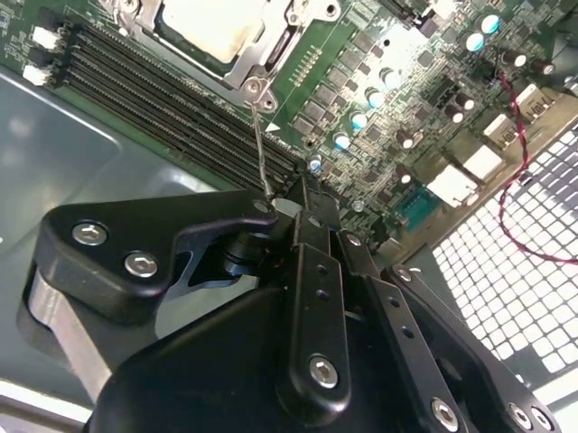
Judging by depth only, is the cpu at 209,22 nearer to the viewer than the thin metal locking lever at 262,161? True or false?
True.
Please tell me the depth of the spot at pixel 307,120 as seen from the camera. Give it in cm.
19.8cm from the camera.
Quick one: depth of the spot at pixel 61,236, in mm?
Approximately 66mm.
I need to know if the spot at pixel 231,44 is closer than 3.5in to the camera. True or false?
False.
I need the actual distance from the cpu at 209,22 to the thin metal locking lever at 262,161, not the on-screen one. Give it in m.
0.076m or so.
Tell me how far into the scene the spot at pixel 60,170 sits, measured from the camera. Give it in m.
The camera is 0.201m from the spot at pixel 60,170.
